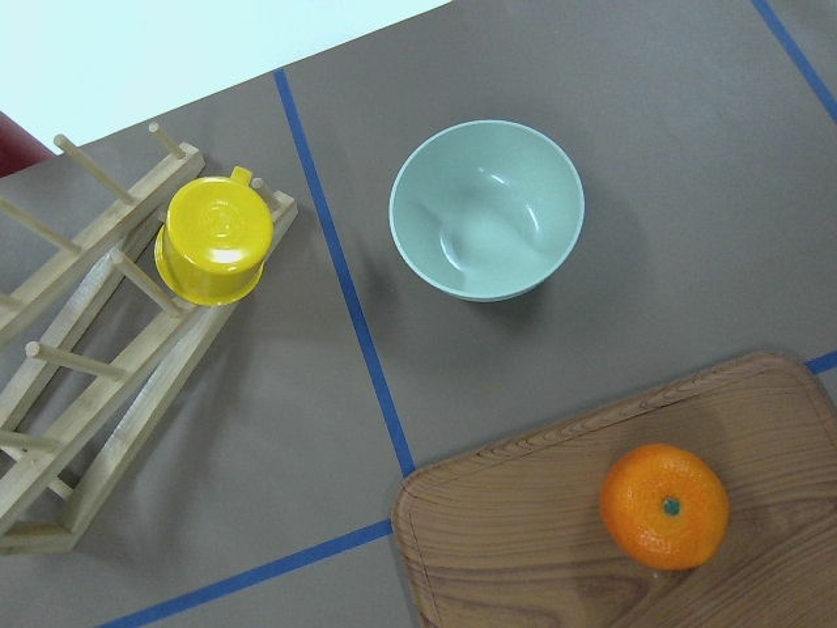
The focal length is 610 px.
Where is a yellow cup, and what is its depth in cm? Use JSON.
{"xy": [216, 234], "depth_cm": 39.0}
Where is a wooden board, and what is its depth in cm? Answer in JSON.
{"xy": [506, 546], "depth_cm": 40.0}
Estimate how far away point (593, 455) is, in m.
0.41
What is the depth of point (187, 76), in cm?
65.2
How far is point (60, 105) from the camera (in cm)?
66.6
